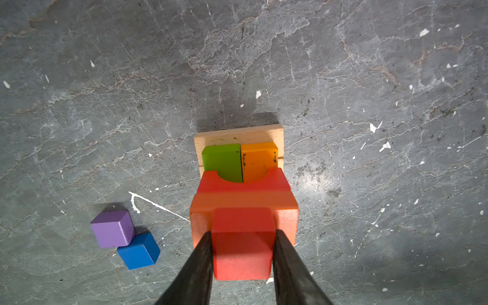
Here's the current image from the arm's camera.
Gripper direction (vertical, image) to get away from the blue cube at (139, 254): up.
For the red block at (243, 228) and the purple cube at (112, 227), the object closer to the fingertips of the gripper is the red block.
Horizontal move in the image needed to bring the blue cube at (139, 254) to the red block at (243, 228): right.
versus the red block at (243, 228), the blue cube at (139, 254) in camera depth: farther
